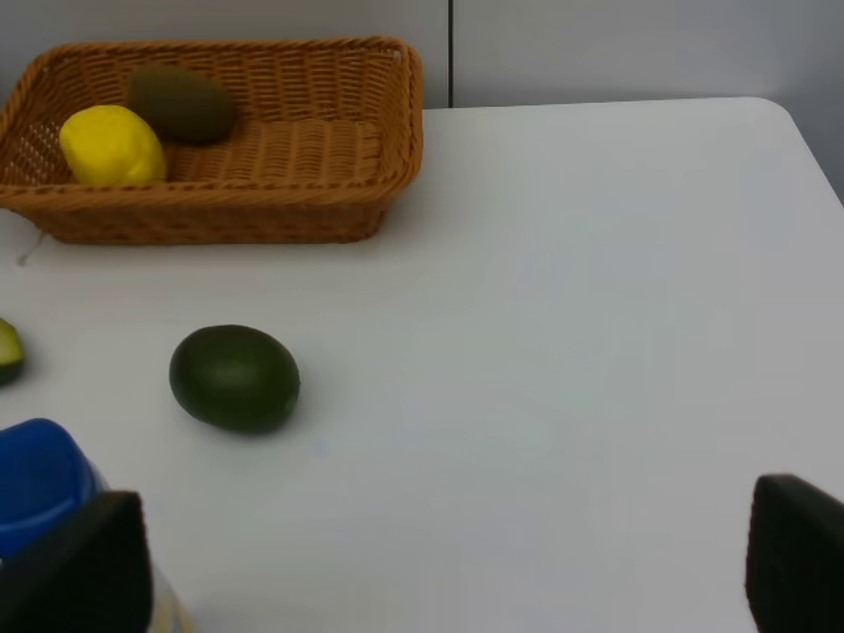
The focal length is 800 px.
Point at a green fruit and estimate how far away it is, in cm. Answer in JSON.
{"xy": [236, 380], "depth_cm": 42.6}
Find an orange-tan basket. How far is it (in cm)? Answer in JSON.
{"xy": [397, 120], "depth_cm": 60.1}
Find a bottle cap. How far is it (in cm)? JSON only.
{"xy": [40, 482], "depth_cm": 24.9}
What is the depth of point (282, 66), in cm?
64.8
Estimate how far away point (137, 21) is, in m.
0.650
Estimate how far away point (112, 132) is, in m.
0.539
